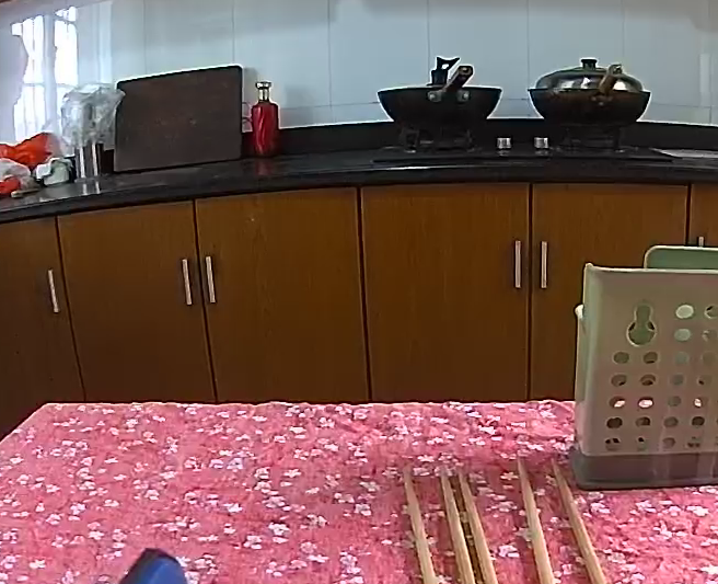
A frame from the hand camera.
<question>Tell which is farther away: the spot at (695,10) or the spot at (396,301).
Options: the spot at (396,301) | the spot at (695,10)</question>
<answer>the spot at (695,10)</answer>
<question>please estimate depth for the spot at (264,84)
Options: 3.98 m | 15.96 m | 7.97 m | 1.99 m</question>
<answer>1.99 m</answer>
<question>I'd like the distance from the camera to the spot at (320,121).
Options: 2.03 m | 0.45 m | 0.96 m</question>
<answer>2.03 m</answer>
<question>need distance the spot at (320,121) to the spot at (57,26)
Options: 0.47 m | 0.22 m | 0.10 m | 1.02 m</question>
<answer>1.02 m</answer>
<question>I need the actual distance from the spot at (622,44) to the spot at (695,10), not the on-screen one.
Options: 0.05 m | 0.09 m | 0.16 m | 0.29 m</question>
<answer>0.29 m</answer>
<question>Tell me if the spot at (622,44) is nearer to the camera than 4.1 m.
Options: No | Yes</question>
<answer>Yes</answer>
